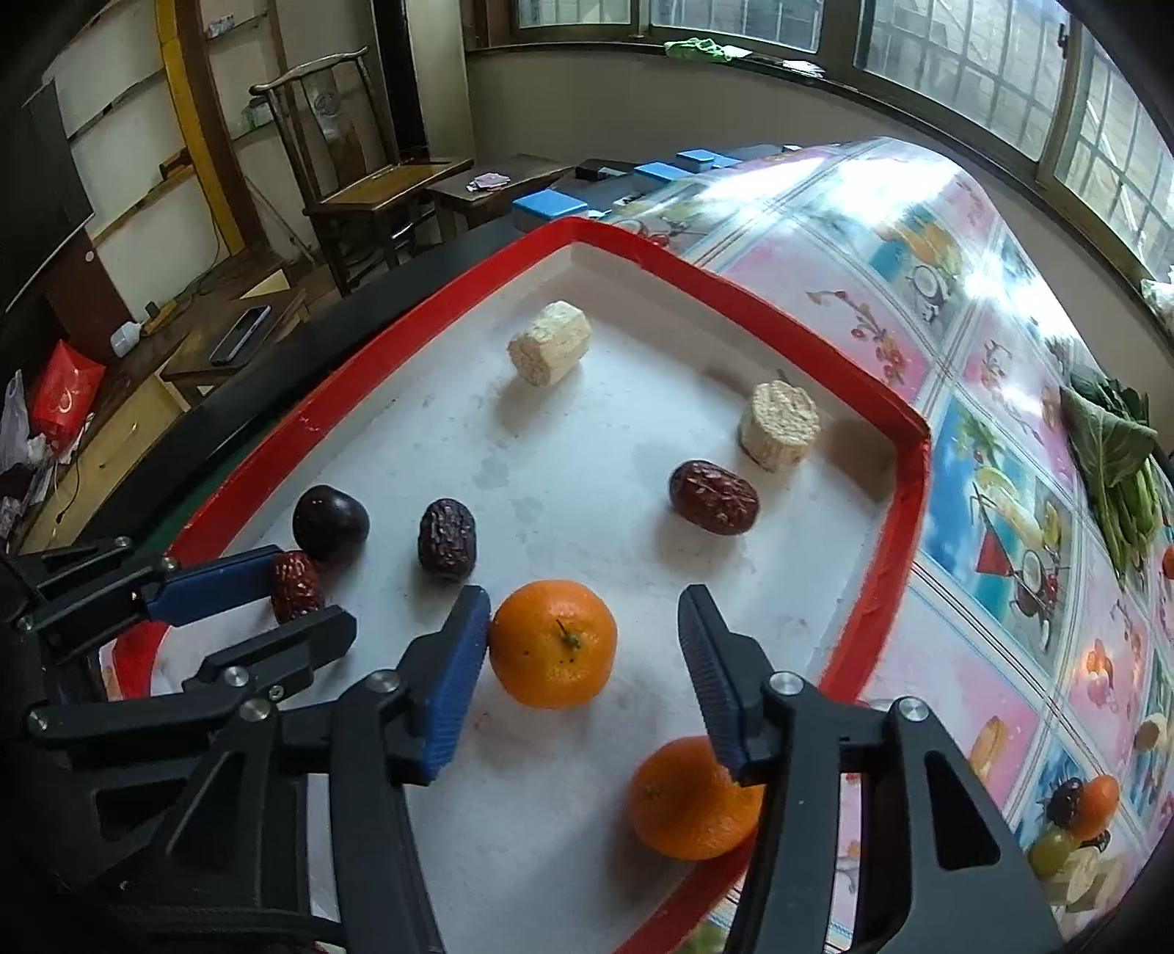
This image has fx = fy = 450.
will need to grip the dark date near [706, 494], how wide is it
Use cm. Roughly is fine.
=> about 2 cm
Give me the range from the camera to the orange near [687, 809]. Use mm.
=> about 85 mm
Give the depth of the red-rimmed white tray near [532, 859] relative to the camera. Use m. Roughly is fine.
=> about 0.10 m
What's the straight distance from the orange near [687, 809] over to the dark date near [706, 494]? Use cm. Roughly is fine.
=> about 9 cm
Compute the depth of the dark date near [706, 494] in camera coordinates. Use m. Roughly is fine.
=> about 0.14 m
